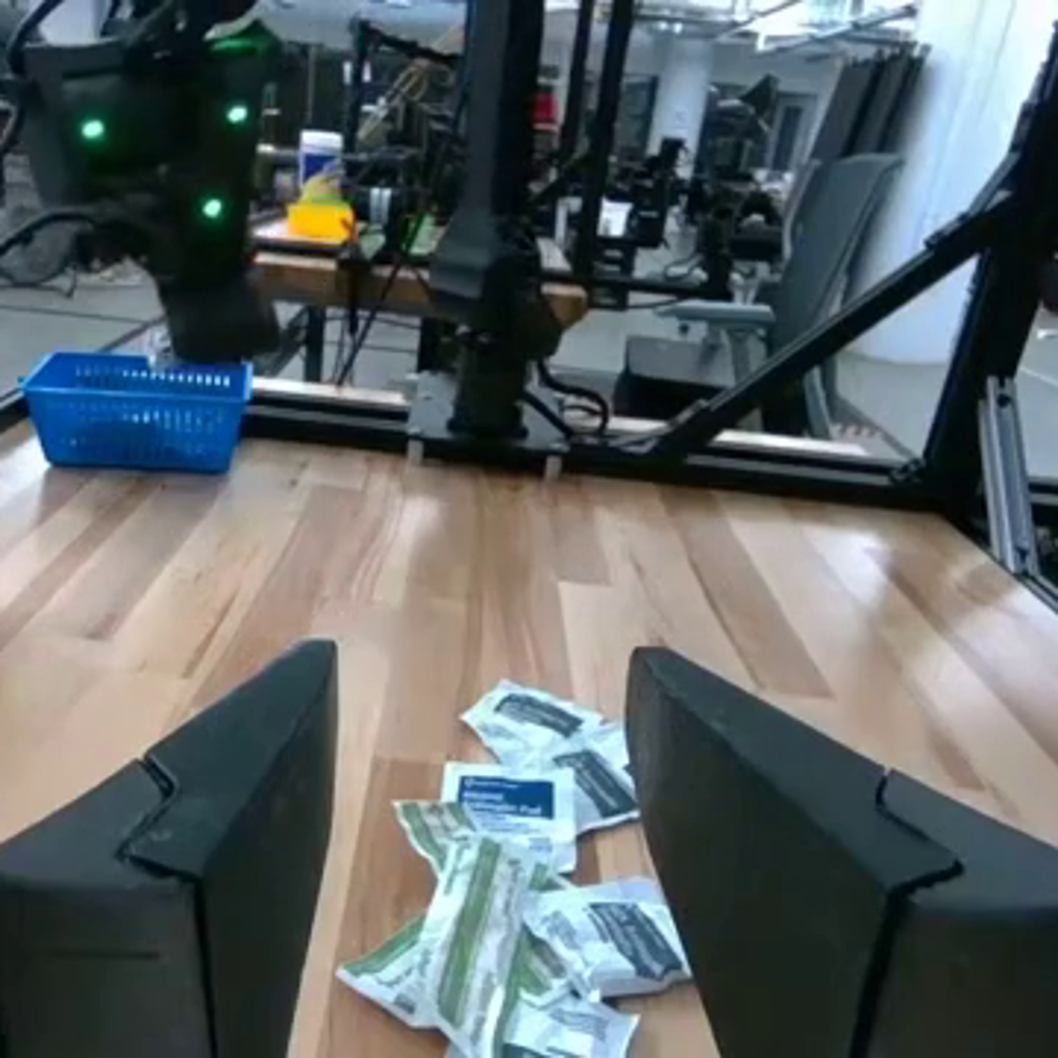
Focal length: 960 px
the blue bin at (x=133, y=415) actual length: 143mm
